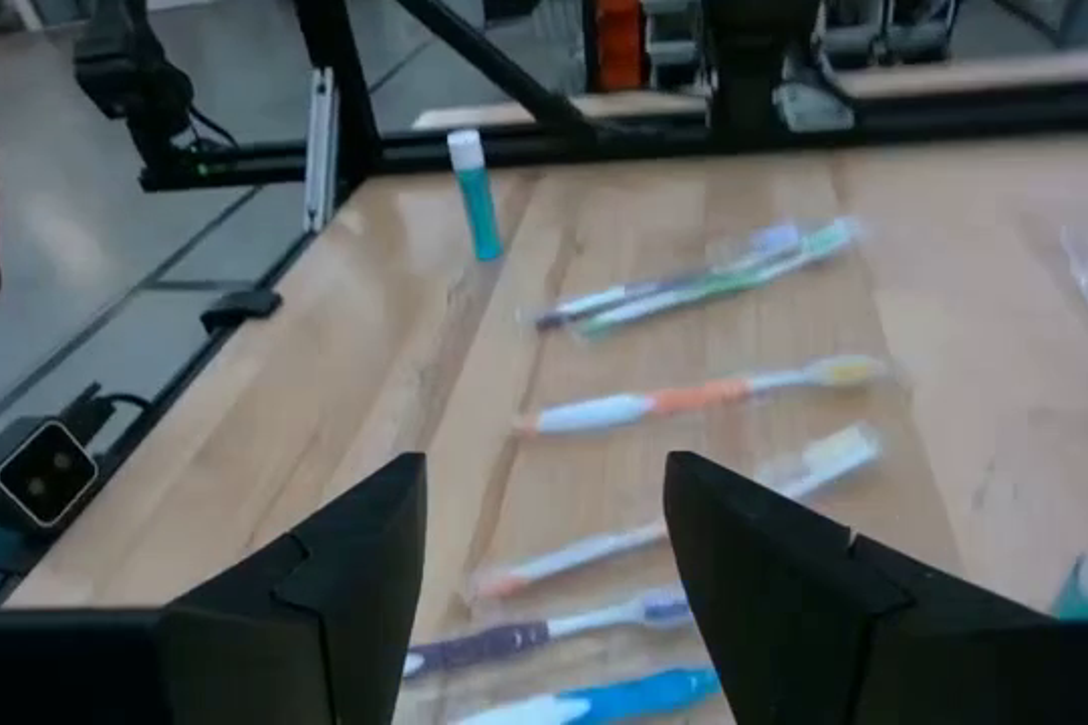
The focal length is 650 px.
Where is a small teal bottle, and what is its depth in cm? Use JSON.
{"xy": [464, 139], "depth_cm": 44.4}
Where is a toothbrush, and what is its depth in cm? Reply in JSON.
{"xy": [845, 371], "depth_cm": 33.2}
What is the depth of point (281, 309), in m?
0.486
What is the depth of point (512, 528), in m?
0.298
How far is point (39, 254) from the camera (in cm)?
241.8
